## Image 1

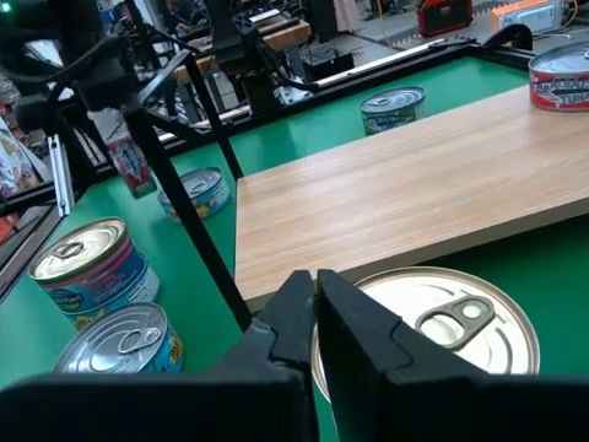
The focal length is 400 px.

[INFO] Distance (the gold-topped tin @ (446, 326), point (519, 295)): 4.9 in
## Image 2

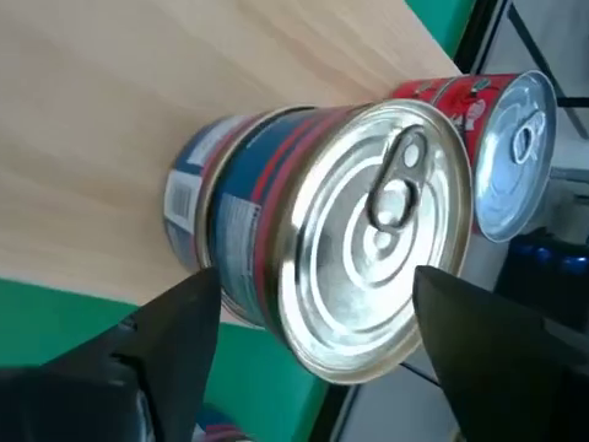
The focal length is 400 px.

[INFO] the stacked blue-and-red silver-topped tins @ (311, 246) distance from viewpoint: 4.2 in
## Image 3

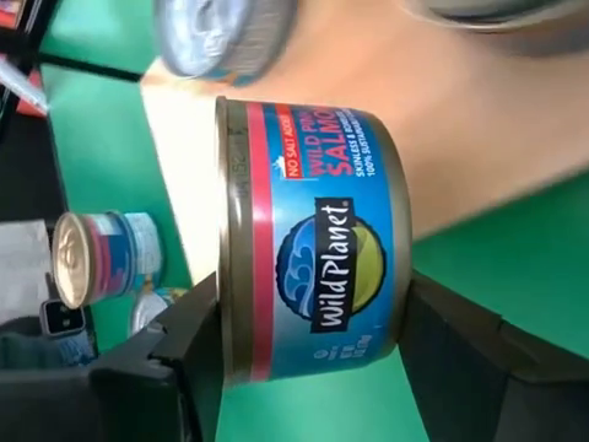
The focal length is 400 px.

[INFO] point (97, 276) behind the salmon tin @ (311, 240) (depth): 9.6 in
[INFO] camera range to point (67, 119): 23.1 in
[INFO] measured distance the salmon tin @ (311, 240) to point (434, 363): 1.4 in
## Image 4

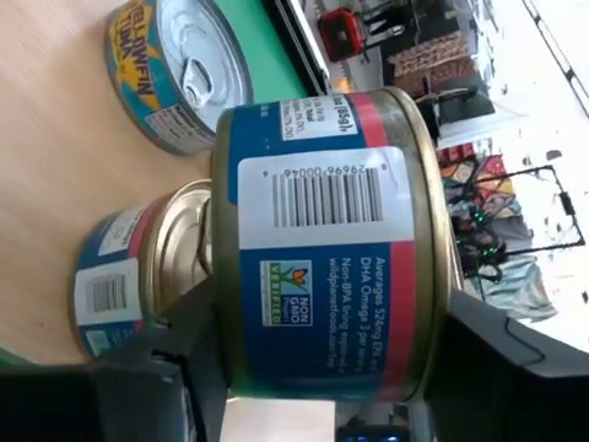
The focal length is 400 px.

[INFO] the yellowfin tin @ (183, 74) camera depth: 7.1 in
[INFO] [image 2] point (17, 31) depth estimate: 4.7 in
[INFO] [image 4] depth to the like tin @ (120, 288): 4.9 in
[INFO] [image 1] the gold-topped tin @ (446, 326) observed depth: 6.4 in
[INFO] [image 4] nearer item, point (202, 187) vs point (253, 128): point (253, 128)
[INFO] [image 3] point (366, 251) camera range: 3.4 in
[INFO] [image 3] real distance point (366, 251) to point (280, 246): 0.7 in
